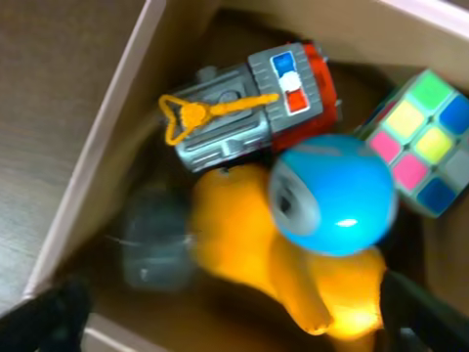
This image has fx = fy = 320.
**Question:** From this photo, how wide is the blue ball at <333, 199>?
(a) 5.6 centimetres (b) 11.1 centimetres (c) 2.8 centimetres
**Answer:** a

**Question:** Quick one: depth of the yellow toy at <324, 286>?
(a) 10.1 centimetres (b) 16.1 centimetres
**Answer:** b

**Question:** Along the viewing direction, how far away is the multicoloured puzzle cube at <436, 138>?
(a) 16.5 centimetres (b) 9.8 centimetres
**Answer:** a

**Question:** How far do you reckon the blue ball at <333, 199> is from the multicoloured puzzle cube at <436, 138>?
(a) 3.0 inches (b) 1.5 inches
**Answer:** a

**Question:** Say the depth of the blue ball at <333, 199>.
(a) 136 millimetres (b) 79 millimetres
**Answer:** a

